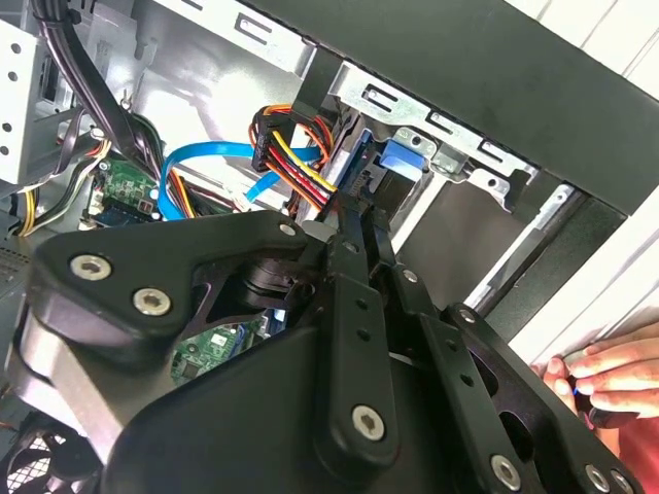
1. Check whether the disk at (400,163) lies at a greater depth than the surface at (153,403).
yes
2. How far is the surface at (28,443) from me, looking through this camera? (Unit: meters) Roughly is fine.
0.34 meters
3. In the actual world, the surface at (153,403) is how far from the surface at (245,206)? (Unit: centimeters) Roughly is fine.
22 centimeters
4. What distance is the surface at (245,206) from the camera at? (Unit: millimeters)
276 millimeters
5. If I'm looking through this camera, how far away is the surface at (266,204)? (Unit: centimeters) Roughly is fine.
33 centimeters
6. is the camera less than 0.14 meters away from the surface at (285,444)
yes
